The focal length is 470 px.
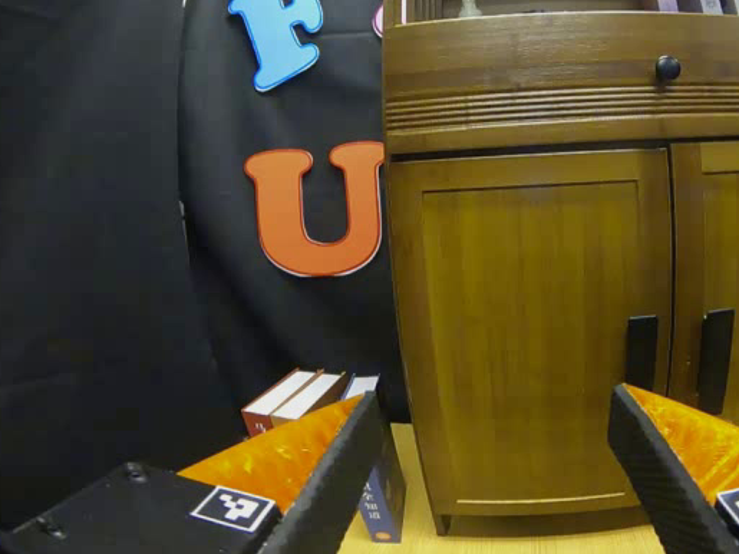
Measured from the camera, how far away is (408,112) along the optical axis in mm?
396

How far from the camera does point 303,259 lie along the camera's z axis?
93.8 cm

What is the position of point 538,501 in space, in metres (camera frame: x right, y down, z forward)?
(0.180, 0.329, 0.486)

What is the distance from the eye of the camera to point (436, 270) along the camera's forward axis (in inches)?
16.83

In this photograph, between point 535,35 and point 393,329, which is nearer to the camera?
point 535,35

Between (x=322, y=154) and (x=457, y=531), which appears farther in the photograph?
(x=322, y=154)

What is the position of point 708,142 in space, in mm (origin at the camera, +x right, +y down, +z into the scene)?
(307, -132, 319)

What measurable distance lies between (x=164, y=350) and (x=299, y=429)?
0.834 metres

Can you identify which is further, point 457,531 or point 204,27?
point 204,27

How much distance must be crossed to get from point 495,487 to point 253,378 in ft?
2.213

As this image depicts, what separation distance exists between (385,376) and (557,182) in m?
0.683

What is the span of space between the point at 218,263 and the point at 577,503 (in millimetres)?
834

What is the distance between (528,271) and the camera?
1.322ft

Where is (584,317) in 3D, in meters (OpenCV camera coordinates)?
(0.199, 0.050, 0.400)

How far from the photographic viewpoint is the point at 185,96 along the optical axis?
90.3cm

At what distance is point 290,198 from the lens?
3.016ft

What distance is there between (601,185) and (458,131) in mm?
143

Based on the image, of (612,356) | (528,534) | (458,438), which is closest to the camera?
(612,356)

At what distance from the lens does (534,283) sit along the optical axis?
40.4 cm

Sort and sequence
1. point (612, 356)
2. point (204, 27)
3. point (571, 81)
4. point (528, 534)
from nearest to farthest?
1. point (571, 81)
2. point (612, 356)
3. point (528, 534)
4. point (204, 27)

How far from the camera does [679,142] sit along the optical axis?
330 millimetres

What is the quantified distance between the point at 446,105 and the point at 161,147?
69.7cm

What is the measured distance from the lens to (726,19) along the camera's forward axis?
0.912 feet
